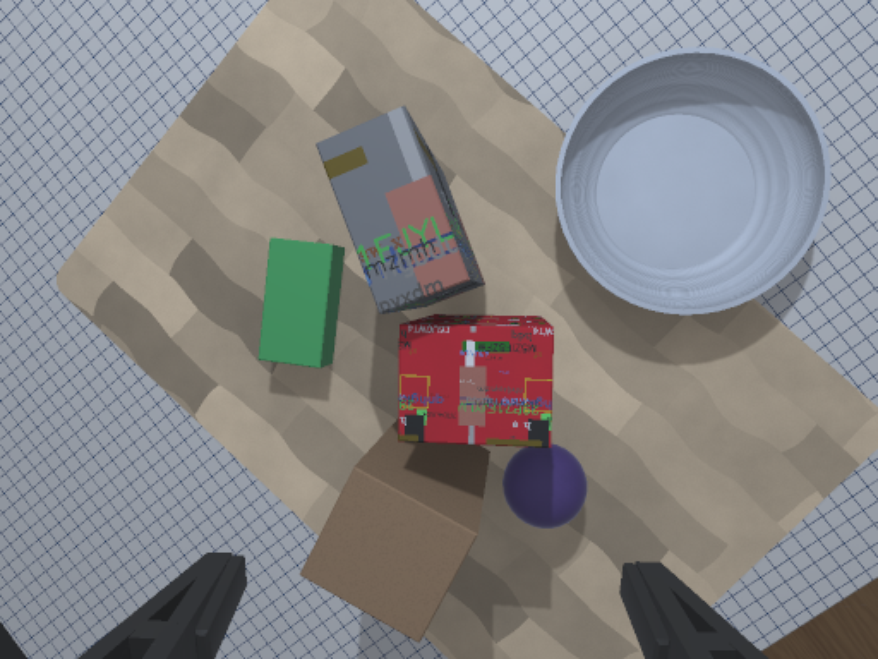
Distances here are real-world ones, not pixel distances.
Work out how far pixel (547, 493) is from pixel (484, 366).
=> About 11.3 cm
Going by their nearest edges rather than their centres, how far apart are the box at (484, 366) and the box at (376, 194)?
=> About 0.6 cm
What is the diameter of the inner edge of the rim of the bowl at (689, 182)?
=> About 13.7 cm
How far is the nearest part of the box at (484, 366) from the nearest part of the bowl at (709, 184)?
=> About 3.5 cm
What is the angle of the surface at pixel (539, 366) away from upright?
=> About 90 deg
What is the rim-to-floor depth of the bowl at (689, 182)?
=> About 3.1 cm
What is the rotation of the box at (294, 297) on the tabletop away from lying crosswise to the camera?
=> About 83 deg
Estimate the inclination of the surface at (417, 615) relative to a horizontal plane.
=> About 0 deg
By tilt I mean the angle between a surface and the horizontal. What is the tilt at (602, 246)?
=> About 37 deg
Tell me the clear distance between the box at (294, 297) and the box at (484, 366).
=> About 6.2 cm
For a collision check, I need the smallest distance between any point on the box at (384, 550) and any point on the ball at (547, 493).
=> About 1.1 cm
